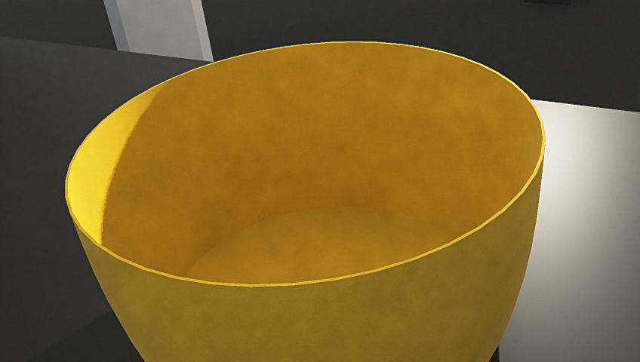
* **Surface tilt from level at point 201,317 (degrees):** 89
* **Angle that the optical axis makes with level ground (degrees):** 33
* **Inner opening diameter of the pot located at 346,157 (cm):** 25.6
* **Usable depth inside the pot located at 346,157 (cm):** 13.2
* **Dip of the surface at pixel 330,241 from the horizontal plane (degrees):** 0
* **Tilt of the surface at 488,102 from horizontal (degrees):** 88
